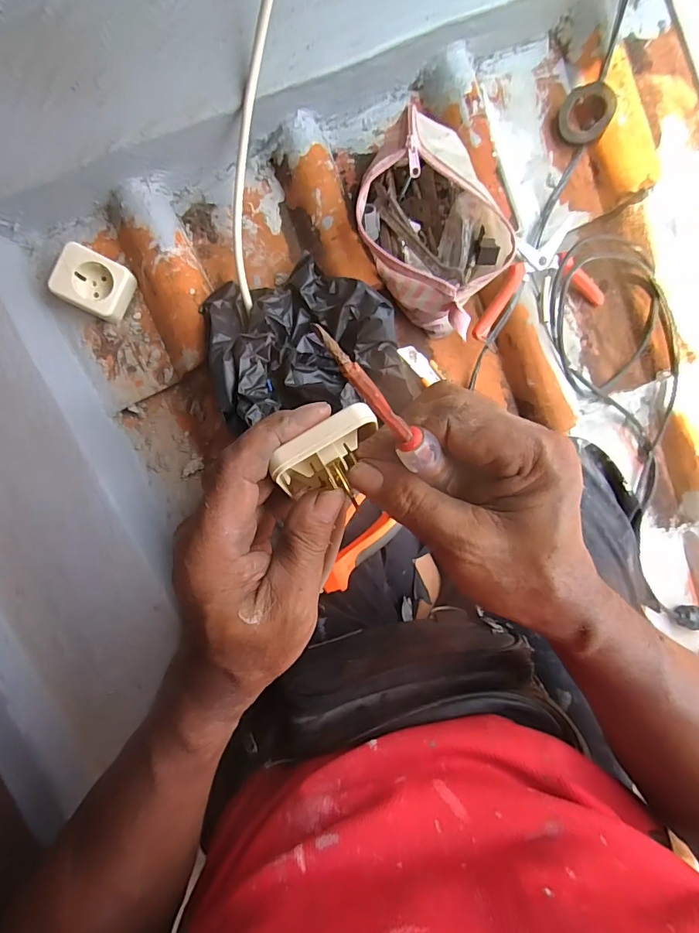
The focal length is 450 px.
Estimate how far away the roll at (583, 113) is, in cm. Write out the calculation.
Opposite edges: (586, 83), (586, 145)
Physical span ≈ 7.1 cm
Span in pixels = 145 − 83 = 62 px
Distance from the camera = focal length × physical span / span in pixels = 450 × 7.1 / 62 = 51.5 cm
